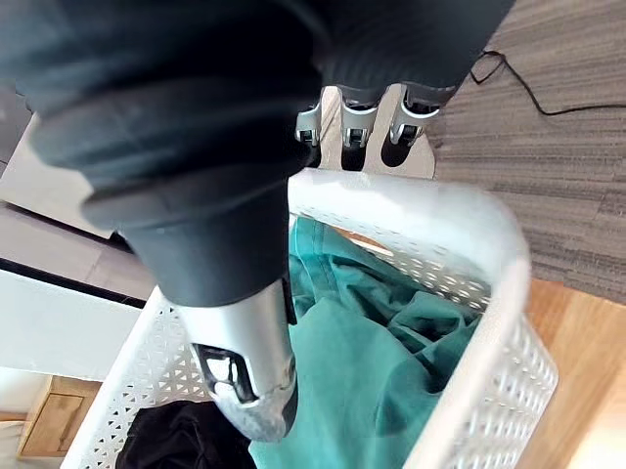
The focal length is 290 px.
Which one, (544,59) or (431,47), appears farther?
(544,59)

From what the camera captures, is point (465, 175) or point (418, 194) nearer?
point (418, 194)

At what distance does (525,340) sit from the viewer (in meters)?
0.10

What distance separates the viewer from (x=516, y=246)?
4.02 inches

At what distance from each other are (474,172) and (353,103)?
73.2cm

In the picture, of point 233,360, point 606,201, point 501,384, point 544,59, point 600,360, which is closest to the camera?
point 233,360

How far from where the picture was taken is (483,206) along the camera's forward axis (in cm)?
10.1

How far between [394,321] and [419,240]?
0.08 m

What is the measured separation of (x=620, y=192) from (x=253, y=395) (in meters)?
0.74

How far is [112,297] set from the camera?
0.31m

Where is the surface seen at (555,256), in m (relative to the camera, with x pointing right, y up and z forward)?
(0.470, -0.021, 0.554)

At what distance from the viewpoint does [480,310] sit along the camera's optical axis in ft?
0.50

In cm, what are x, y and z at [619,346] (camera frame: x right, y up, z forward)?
(13.9, -4.5, 12.8)

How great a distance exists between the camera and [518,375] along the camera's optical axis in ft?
0.36

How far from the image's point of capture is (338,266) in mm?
210

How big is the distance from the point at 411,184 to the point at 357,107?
62 mm

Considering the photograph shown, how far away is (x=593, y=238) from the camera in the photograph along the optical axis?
52.1 cm

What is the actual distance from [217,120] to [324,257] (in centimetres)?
17.5

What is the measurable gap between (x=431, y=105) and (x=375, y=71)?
0.08 m

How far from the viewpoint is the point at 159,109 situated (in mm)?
42

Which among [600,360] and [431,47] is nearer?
[431,47]

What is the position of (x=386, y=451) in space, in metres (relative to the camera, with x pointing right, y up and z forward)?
(0.037, -0.092, 0.132)

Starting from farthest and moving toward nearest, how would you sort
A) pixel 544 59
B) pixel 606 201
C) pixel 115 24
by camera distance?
1. pixel 544 59
2. pixel 606 201
3. pixel 115 24
